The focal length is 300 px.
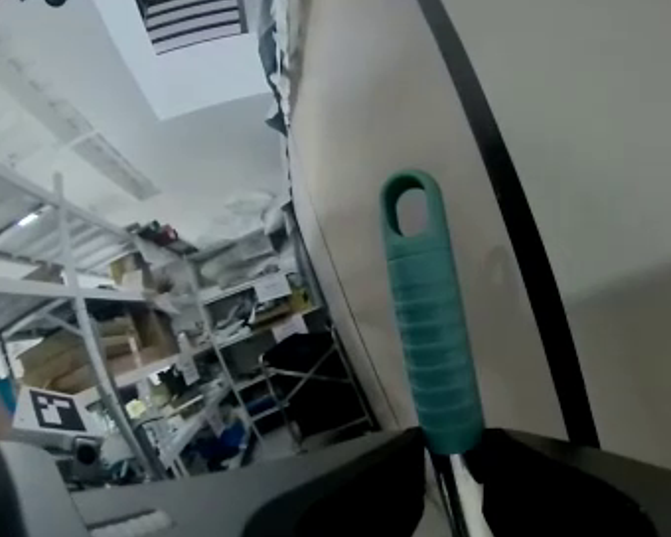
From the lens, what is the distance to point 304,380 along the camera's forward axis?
5.926 feet

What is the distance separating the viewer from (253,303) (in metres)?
2.847

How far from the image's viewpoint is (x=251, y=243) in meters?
2.927

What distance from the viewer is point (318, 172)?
24.78 inches

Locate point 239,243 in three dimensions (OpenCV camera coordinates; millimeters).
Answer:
(-890, -228, 2917)

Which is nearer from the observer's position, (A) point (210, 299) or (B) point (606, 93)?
(B) point (606, 93)

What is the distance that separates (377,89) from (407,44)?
63 millimetres

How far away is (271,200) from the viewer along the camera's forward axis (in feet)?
9.171

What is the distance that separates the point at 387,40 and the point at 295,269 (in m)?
2.771

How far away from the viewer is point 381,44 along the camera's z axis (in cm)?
18.4

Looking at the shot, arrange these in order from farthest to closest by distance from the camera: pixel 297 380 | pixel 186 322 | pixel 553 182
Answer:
pixel 186 322 > pixel 297 380 > pixel 553 182

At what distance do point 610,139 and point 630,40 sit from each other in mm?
27

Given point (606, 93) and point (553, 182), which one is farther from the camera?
point (553, 182)

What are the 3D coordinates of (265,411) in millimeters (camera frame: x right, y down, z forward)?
(-676, 1234, 2609)

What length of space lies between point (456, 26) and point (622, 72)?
80mm

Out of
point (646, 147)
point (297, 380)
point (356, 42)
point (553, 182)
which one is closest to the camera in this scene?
point (646, 147)

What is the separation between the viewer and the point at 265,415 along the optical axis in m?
2.600

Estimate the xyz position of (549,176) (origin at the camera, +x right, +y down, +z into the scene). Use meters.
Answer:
(0.068, -0.033, 0.079)

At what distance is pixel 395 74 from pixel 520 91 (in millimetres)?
119

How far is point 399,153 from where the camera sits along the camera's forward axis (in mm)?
209

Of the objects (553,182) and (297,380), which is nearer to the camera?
(553,182)

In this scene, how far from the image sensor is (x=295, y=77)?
1.950 ft

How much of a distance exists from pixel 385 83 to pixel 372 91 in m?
0.035
